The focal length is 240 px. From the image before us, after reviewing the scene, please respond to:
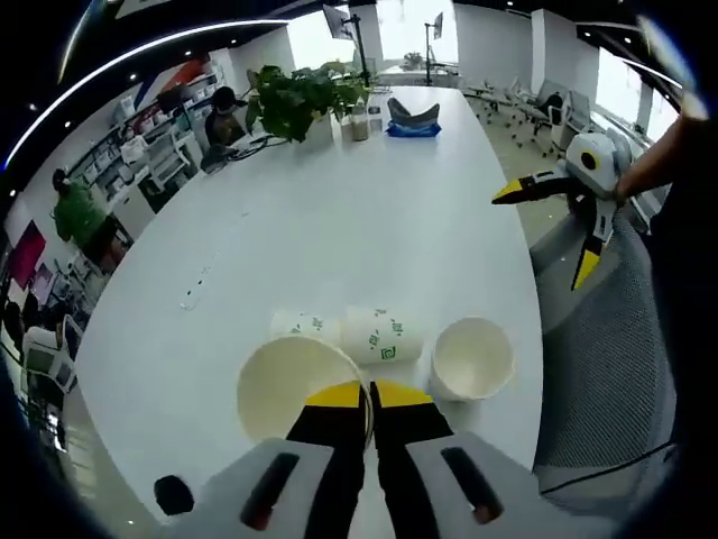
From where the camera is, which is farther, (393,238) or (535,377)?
(393,238)

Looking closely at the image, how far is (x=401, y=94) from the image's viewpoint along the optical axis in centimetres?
118.4

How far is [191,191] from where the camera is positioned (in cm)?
71.0

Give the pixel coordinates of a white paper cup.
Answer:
(294, 387)

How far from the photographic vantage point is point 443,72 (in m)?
2.23

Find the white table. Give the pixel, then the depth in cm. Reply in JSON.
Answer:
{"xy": [337, 213], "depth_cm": 46.2}

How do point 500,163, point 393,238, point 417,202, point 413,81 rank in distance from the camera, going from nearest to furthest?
point 393,238, point 417,202, point 500,163, point 413,81

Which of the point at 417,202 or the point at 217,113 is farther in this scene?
the point at 217,113

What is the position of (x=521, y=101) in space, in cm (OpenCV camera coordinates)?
(241.6, -257.5, 235.7)

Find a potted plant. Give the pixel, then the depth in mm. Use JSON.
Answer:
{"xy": [296, 97], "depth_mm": 504}

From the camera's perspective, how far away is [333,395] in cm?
8.8

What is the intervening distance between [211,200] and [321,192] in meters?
0.39

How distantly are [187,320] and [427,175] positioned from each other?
0.60 meters

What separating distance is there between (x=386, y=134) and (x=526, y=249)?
0.60 m

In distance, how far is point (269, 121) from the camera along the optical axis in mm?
593

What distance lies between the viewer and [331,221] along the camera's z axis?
1.473 feet

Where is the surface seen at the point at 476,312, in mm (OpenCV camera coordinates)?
(154, 60, 297)

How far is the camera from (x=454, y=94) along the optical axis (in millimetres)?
1172

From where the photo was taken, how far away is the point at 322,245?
411 mm

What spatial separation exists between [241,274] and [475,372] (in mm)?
397
